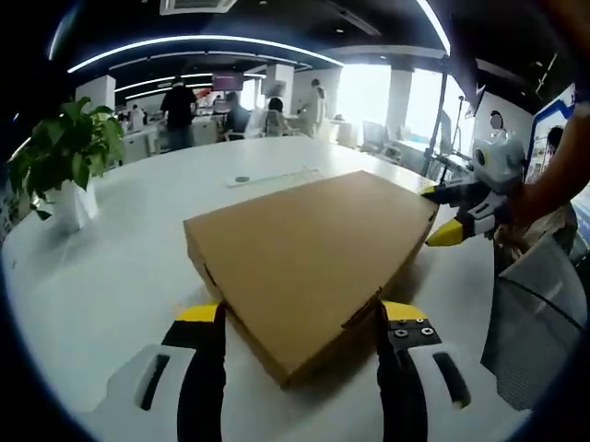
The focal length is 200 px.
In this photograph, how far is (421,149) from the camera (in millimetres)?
1893

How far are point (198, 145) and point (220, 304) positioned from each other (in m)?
3.080

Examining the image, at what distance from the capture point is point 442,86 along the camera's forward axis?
0.674 m

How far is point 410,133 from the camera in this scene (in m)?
3.586

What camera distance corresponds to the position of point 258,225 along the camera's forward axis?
0.507ft

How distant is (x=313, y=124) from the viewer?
334.5cm

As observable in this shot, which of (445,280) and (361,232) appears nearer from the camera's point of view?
(361,232)

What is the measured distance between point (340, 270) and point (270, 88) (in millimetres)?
3879

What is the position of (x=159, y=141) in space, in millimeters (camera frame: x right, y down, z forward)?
(-2150, -1177, 2175)

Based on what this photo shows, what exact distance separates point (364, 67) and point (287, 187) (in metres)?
5.735

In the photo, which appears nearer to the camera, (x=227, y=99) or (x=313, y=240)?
(x=313, y=240)

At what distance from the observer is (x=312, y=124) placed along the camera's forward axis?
3358 millimetres

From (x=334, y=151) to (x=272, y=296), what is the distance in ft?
2.890

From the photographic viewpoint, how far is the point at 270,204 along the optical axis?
18.4cm

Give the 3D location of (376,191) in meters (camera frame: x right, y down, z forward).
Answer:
(0.099, -0.037, 0.247)

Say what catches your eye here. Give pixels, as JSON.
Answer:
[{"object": "round white tabletop", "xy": [110, 276]}]

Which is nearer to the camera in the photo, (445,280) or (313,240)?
(313,240)

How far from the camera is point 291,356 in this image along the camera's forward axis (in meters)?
0.073
